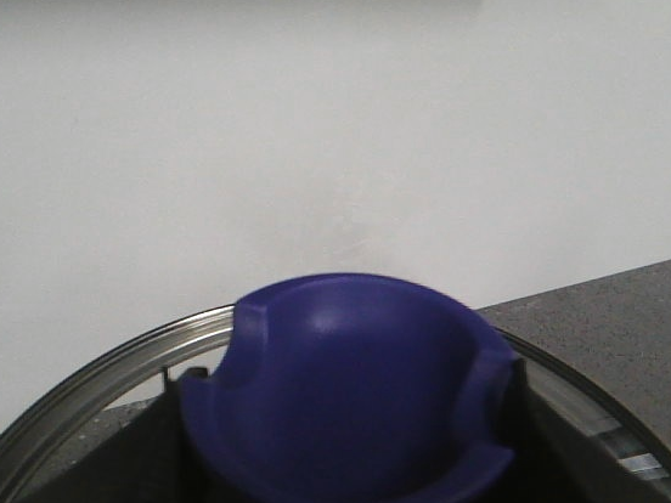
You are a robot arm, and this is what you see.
Question: Is the surface at (389, 108) further away from the camera than the surface at (185, 379)?
Answer: yes

Question: For the surface at (219, 445) and the surface at (61, 406), whose distance to the camera is larger?
Answer: the surface at (61, 406)

Question: In this photo, does the surface at (184, 122) lie less than 0.8 metres from the point the shot was taken from?
Answer: yes

Question: Let me know the depth of the surface at (384, 92). Give it in m.
Answer: ~0.371 metres

